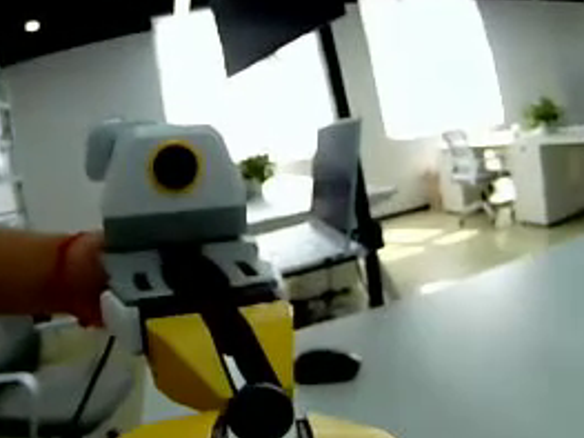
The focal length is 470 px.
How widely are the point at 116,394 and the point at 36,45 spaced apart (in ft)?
12.700

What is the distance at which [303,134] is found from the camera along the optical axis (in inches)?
177.53

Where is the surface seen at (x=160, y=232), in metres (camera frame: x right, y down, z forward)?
(-0.066, 0.007, 0.231)

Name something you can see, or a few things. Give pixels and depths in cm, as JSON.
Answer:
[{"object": "stopper", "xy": [258, 410], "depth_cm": 14.9}]

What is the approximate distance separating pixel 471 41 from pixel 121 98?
4034 millimetres

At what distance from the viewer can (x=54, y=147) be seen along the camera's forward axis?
394.9 cm

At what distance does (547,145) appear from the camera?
3.570m

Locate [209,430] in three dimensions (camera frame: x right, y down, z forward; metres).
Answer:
(-0.018, 0.050, 0.102)

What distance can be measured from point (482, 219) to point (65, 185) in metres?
4.032

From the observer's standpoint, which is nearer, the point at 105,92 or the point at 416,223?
the point at 105,92

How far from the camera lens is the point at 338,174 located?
0.986m

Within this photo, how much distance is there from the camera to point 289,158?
448.5cm

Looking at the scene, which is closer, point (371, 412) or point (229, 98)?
point (371, 412)

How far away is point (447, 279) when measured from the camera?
310.6cm

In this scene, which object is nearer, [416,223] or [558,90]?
[416,223]

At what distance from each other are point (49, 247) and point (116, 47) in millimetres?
4313

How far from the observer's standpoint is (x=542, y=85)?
5.257 m

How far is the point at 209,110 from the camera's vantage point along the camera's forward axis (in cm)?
428.9
